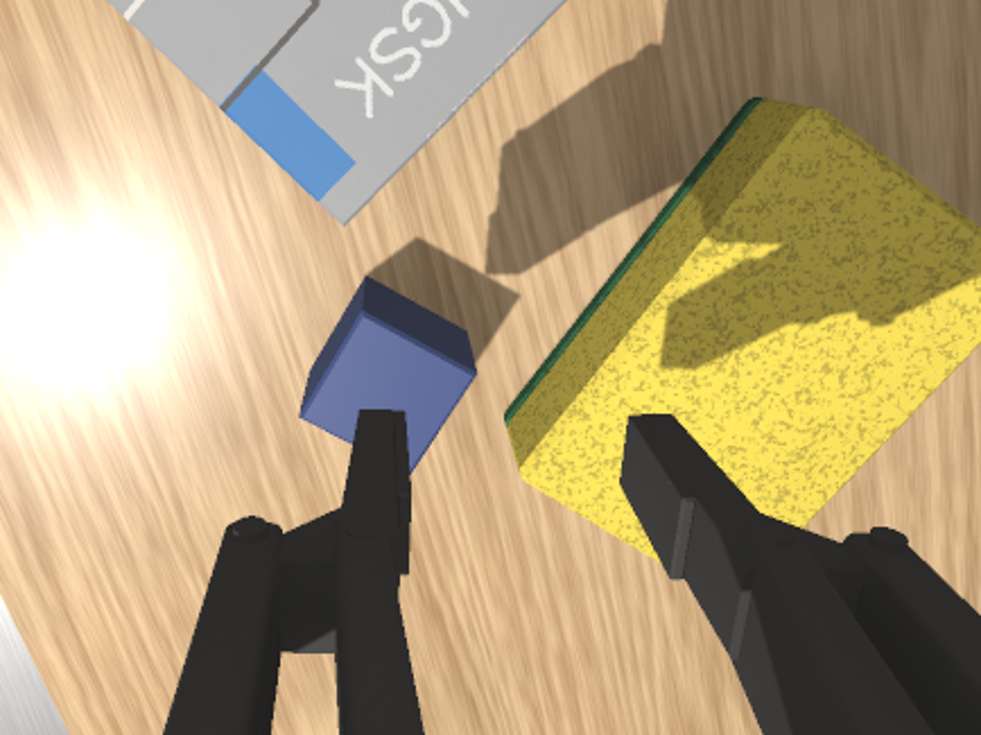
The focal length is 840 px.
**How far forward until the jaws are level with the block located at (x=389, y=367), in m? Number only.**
0.036

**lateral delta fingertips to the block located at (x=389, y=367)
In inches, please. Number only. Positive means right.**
-0.9

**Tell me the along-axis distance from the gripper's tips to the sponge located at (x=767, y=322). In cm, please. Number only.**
3.2

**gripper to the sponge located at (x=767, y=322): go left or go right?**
right

